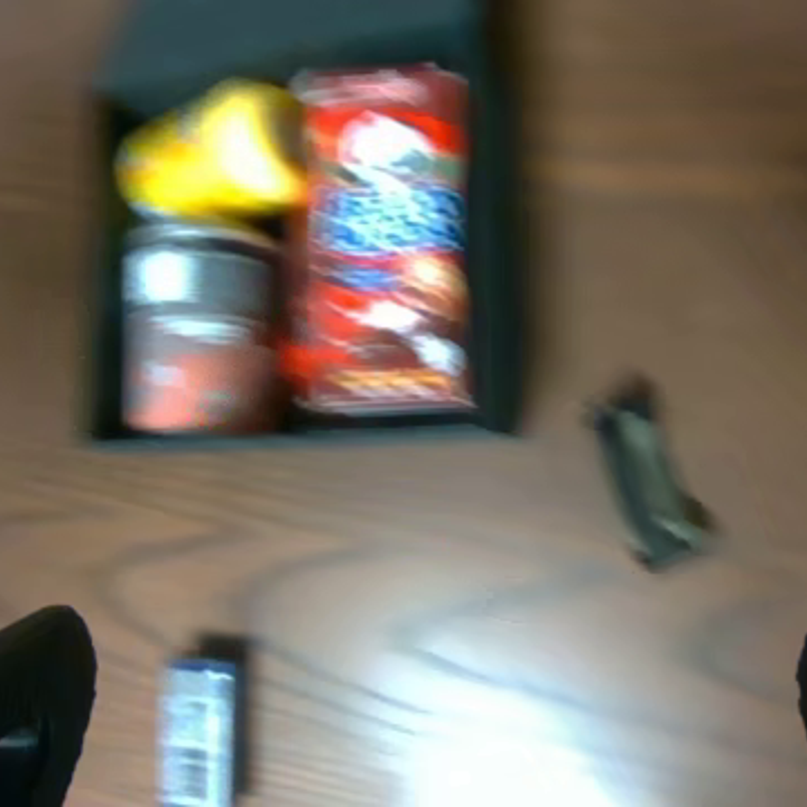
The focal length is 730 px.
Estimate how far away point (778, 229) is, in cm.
33.6
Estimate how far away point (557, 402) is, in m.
0.36
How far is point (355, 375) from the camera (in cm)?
29.1
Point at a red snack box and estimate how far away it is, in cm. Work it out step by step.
Location: (384, 305)
Opposite edges: (376, 71), (381, 411)
Apparent size = √((381 − 376)² + (411 − 71)²) = 340 px
Physical size ≈ 14.0 cm
Depth = focal length × physical size / apparent size = 730 × 14.0 / 340 = 30.1 cm
